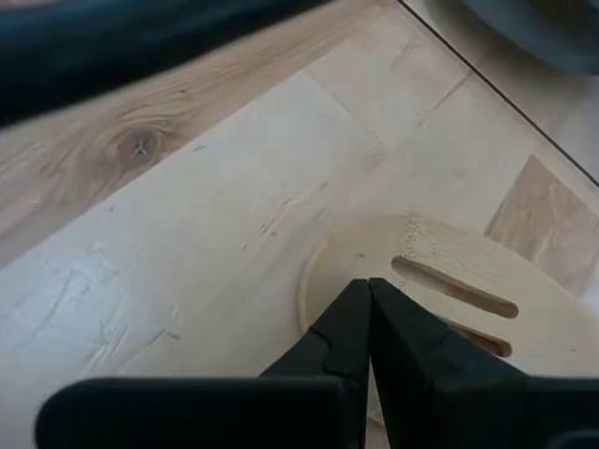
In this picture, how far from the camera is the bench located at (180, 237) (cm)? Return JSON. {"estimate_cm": 9.5}
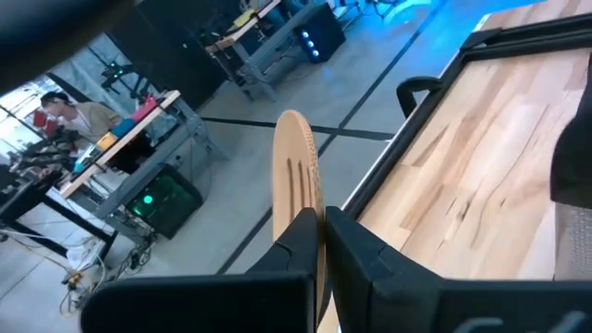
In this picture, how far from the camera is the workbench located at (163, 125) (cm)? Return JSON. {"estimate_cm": 314.1}
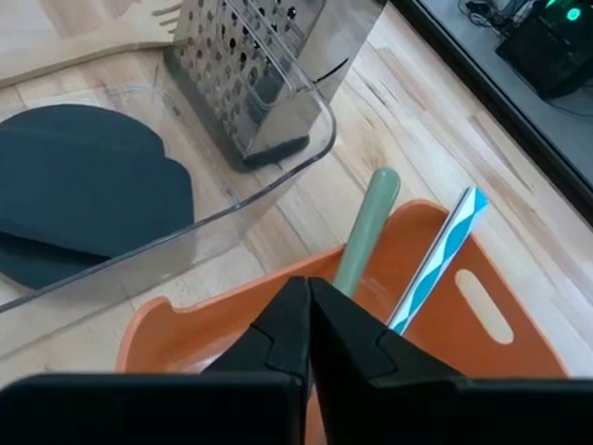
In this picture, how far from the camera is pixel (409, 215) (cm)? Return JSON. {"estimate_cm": 24.6}
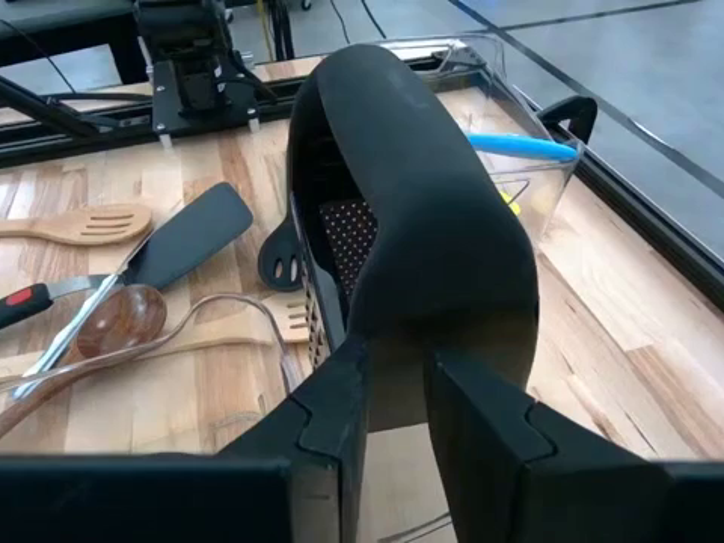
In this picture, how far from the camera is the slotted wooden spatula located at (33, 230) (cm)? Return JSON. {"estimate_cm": 46.8}
